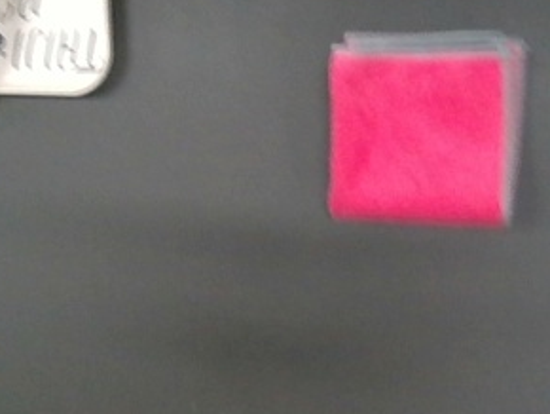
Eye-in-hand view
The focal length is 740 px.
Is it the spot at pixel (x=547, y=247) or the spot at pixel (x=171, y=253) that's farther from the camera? the spot at pixel (x=171, y=253)
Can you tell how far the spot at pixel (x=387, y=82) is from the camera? The spot at pixel (x=387, y=82) sits about 18.6 in away.
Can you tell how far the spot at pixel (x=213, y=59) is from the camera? Approximately 21.1 in.
